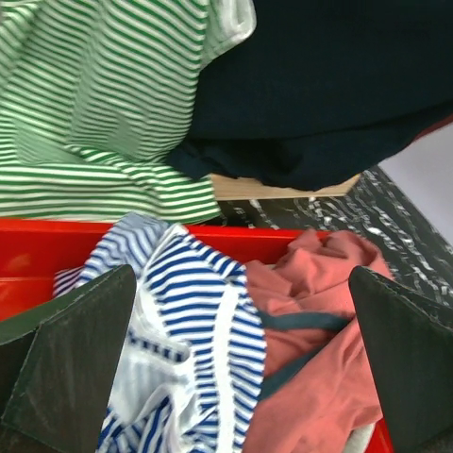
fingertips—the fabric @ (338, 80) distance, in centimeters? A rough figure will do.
My estimate: 24 cm.

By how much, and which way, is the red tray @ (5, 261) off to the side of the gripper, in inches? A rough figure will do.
About 9 in left, I think.

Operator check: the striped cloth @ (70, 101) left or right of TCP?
For the striped cloth @ (70, 101), it's left.

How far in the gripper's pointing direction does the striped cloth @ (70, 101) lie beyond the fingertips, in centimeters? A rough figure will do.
The striped cloth @ (70, 101): 29 cm.

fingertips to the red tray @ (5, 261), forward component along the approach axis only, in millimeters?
111 mm in the pointing direction.

